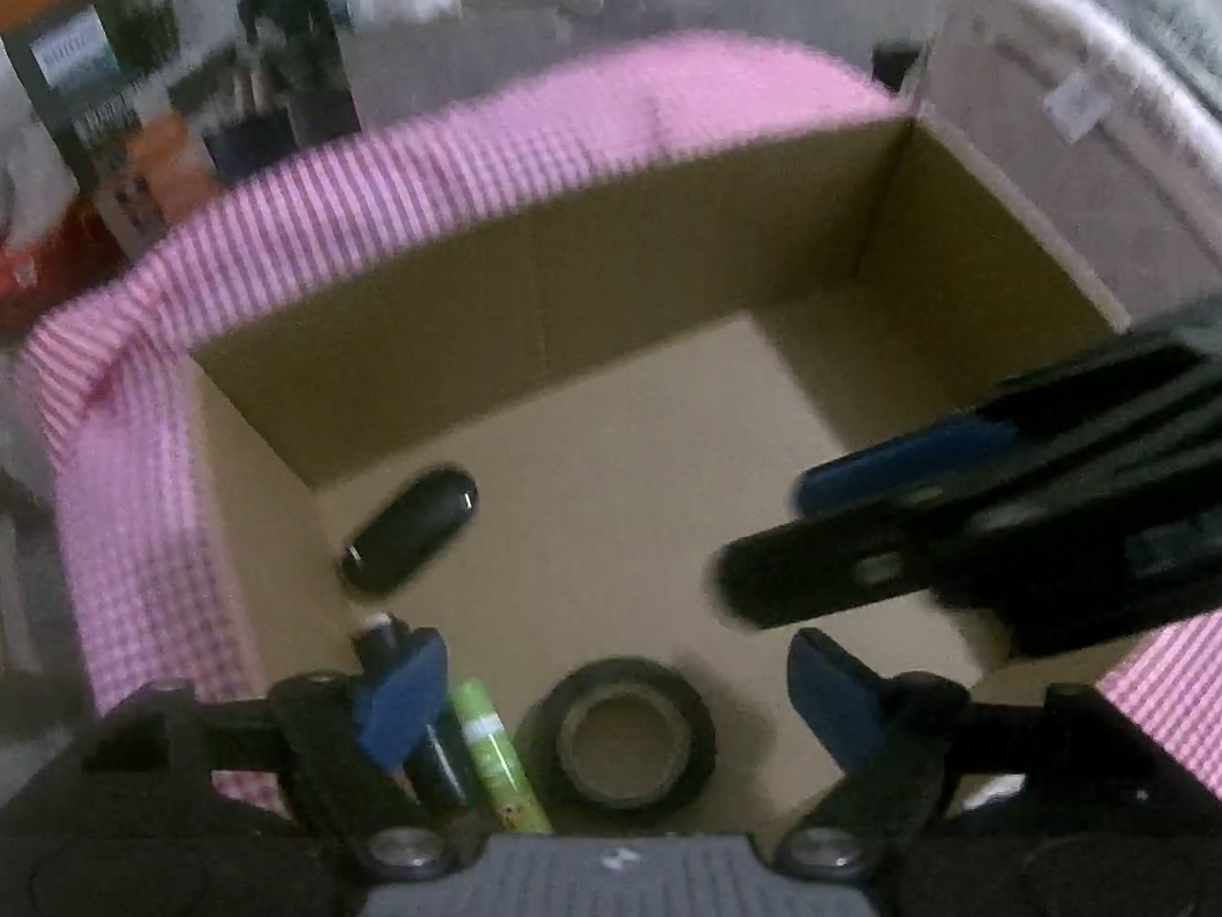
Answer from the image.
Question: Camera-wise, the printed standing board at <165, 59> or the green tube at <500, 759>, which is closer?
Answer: I'd say the green tube.

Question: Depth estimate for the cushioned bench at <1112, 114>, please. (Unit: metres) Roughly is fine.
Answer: Somewhere near 0.46 metres.

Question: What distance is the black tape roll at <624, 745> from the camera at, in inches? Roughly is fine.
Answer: Around 10 inches.

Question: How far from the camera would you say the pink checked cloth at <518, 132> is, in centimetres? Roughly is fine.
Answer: Somewhere near 40 centimetres.

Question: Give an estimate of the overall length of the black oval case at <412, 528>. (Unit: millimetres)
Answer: Roughly 71 millimetres at its longest.

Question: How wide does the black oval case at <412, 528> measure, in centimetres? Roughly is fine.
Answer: That'd be about 3 centimetres.

